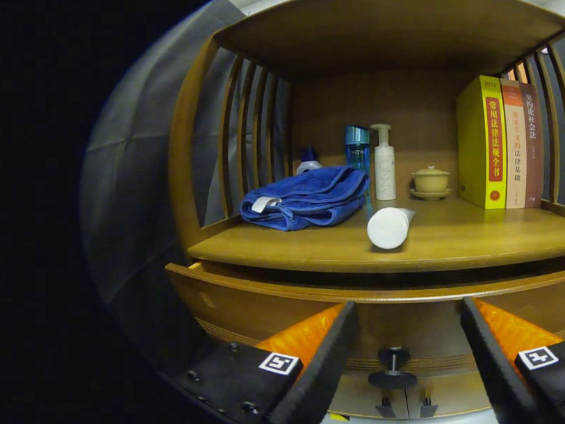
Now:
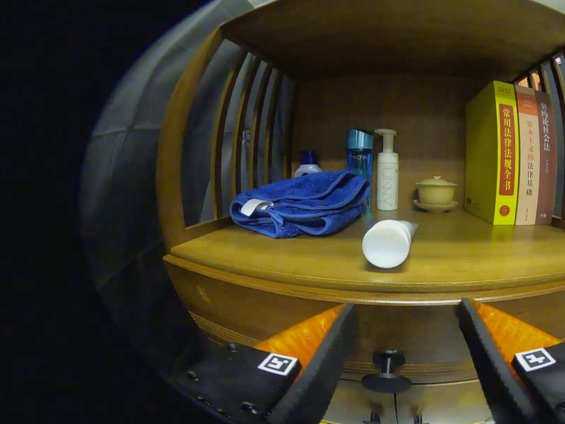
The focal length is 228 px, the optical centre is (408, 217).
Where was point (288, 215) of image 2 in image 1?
[297, 209]
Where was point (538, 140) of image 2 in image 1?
[524, 129]
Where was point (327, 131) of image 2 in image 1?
[324, 129]
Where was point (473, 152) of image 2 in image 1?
[464, 142]
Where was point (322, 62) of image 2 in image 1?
[315, 63]
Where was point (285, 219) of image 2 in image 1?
[294, 213]
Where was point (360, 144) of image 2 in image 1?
[357, 139]
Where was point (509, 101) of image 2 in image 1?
[495, 94]
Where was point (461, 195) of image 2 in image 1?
[454, 183]
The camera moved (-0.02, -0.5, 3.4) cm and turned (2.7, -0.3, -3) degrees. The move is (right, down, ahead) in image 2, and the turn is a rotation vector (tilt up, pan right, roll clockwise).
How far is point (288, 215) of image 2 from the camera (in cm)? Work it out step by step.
Match in image 1: (297, 209)
Lens distortion: too large to triangulate
Depth by eye ≈ 26.8 cm
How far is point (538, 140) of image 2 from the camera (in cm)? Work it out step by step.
Match in image 1: (524, 129)
Lens distortion: too large to triangulate
Depth by eye ≈ 34.6 cm
